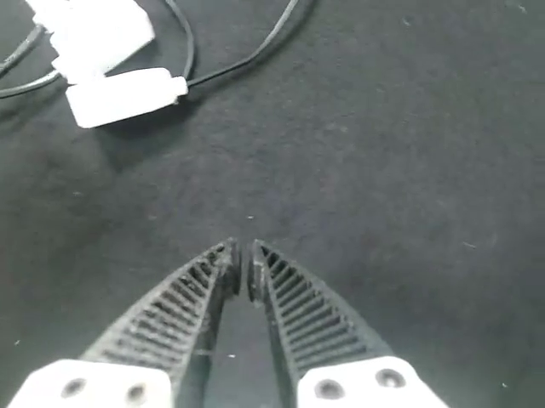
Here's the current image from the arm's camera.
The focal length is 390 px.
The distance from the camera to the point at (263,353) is 17.9 centimeters.
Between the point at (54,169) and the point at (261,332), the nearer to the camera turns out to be the point at (261,332).
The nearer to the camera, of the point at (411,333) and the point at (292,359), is the point at (292,359).
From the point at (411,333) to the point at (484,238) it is 6.1 centimeters.
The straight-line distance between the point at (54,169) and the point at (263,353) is 14.7 centimeters.
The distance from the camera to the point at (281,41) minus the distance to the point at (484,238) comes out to 4.1 centimeters.
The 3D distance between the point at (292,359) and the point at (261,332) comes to 10.5 centimeters.
